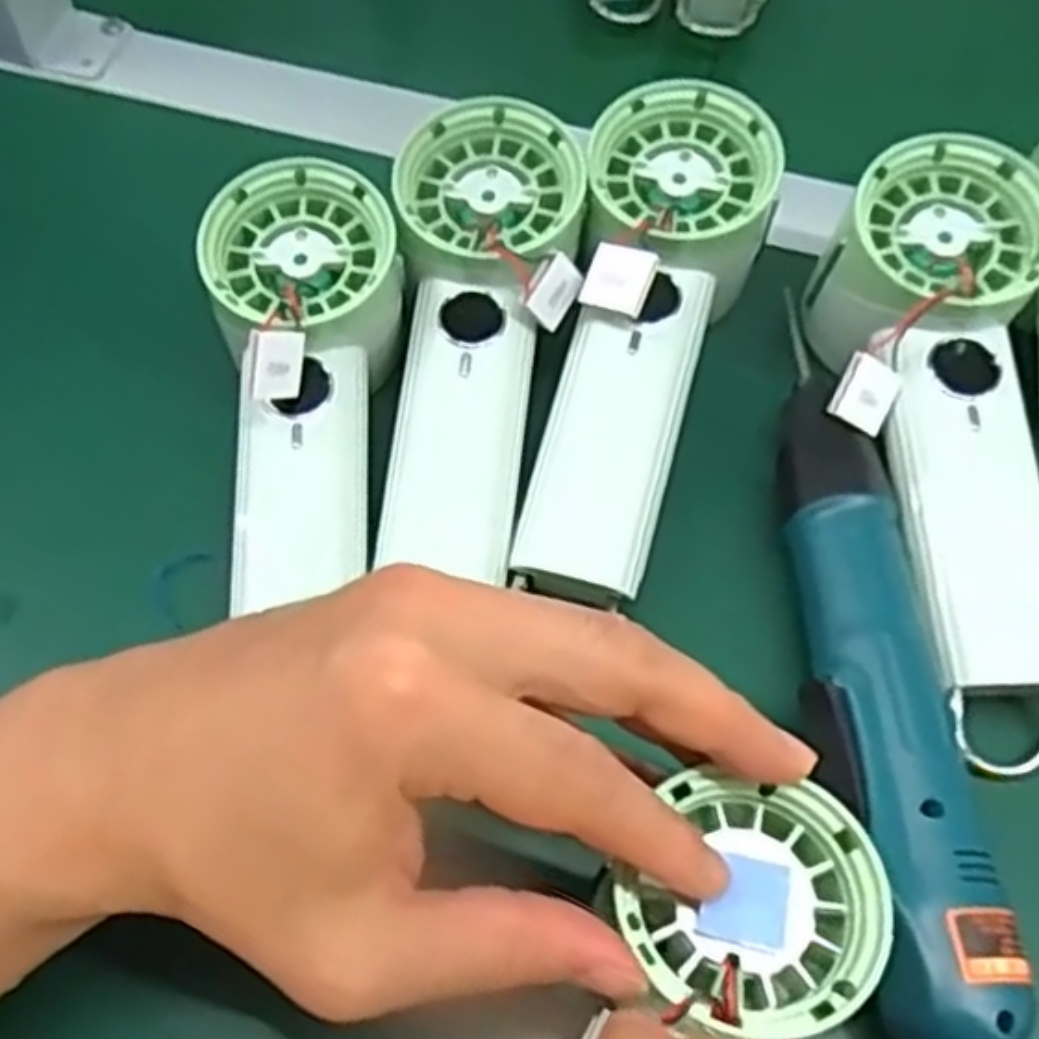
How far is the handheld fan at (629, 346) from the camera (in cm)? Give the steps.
Opposite edges: (700, 81), (599, 608)
Physical span: about 17.4 cm
Span in pixels = sqrt((700 - 599)^2 + (608 - 81)^2) = 537 px
Focal length: about 1110 px
Depth = focal length * physical span / span in pixels = 1110 * 17.4 / 537 = 36.0 cm
